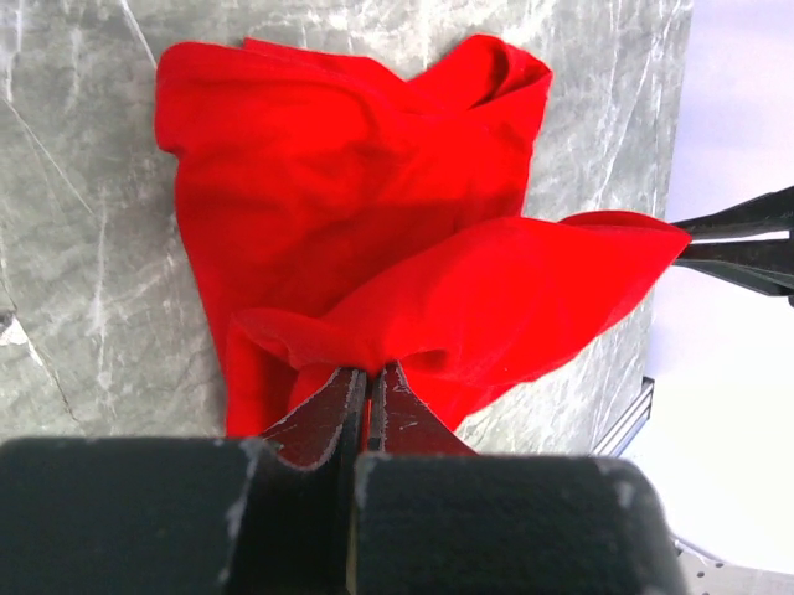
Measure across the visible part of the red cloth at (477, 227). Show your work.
Real size ~ 21.9 cm
Edge pixels: (183, 240), (657, 220)
Size in pixels = sqrt((657 - 183)**2 + (240 - 220)**2) = 474 px
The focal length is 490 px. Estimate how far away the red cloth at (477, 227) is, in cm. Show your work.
Depth = focal length * real size / size in pixels = 490 * 21.9 / 474 = 22.6 cm
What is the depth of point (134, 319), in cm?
19.1
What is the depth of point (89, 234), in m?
0.173
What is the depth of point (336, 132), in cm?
21.6
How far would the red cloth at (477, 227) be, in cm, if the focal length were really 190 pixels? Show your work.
Depth = focal length * real size / size in pixels = 190 * 21.9 / 474 = 8.8 cm
